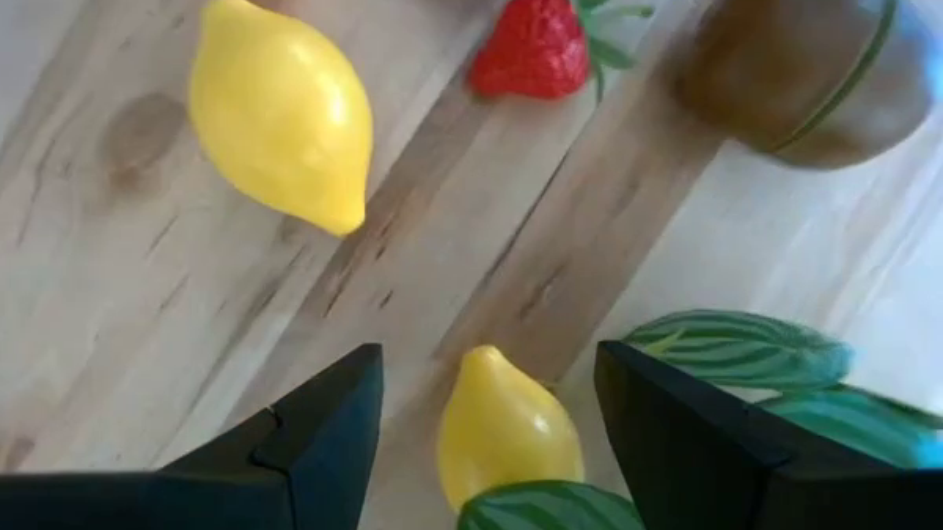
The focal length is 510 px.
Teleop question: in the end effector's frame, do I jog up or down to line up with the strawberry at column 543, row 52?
up

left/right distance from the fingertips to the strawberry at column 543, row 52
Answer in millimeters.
14 mm right

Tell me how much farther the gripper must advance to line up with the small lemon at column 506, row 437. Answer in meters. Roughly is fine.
about 0.02 m

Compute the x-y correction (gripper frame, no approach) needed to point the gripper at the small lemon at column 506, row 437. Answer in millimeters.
5 mm right / 36 mm down

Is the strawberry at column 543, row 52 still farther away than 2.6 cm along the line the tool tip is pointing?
yes

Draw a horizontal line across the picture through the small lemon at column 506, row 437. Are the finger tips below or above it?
above

